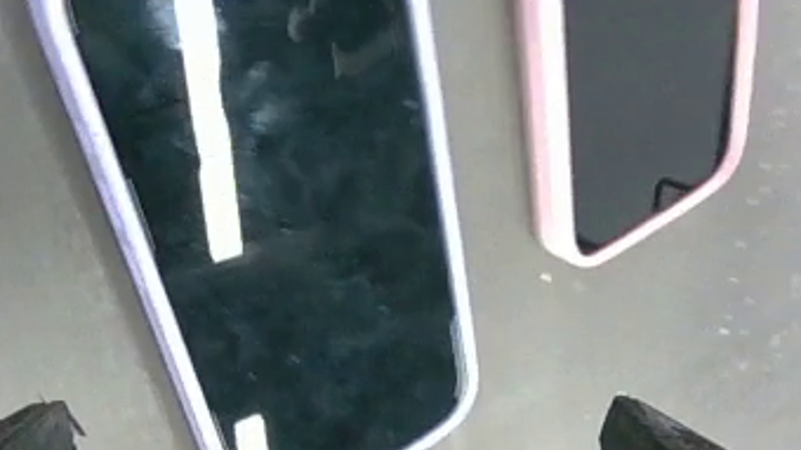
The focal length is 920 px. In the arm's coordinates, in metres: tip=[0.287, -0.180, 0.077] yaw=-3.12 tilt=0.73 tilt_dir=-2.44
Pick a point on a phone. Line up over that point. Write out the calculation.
Phone: at (234, 17)
Where the gripper would land: (188, 310)
Error right in the image ≈ 0.012 m
Error up in the image ≈ 0.057 m
Image right, in the arm's axes = (cos(yaw), sin(yaw)) = (cos(-3.12), sin(-3.12)) = (-1.000, -0.022)
Image up, in the arm's axes = (-sin(yaw), cos(yaw)) = (0.022, -1.000)
Move = error right × image right + error up × image up = 0.012 × (-1.000, -0.022) + 0.057 × (0.022, -1.000) = (-0.011, -0.057) m
Goal = tip + move = (0.287, -0.180) + (-0.011, -0.057) = (0.276, -0.237) m
Length of the move = √((-0.011)² + (-0.057)²) = 0.058 m
Already lined up (within 0.02 m)? 0.058 ≥ 0.02, so no
